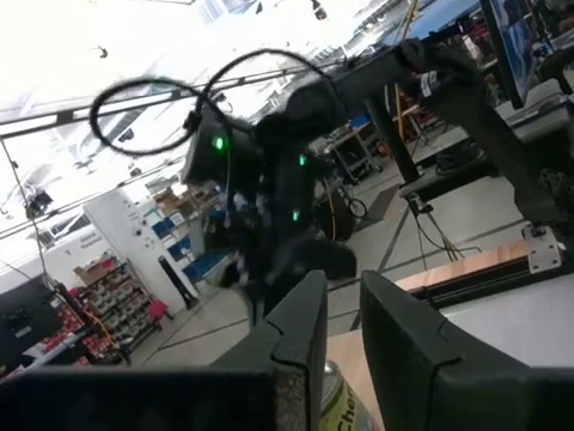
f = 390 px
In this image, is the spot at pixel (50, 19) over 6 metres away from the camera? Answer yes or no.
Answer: no
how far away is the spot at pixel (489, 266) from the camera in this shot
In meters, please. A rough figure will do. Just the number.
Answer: 0.7
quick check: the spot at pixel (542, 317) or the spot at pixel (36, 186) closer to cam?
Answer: spot at pixel (542, 317)
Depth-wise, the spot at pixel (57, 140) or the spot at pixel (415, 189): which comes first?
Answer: spot at pixel (415, 189)
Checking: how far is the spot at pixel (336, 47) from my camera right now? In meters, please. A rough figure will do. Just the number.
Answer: 5.1
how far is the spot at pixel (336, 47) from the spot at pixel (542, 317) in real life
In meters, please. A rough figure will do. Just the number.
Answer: 5.1
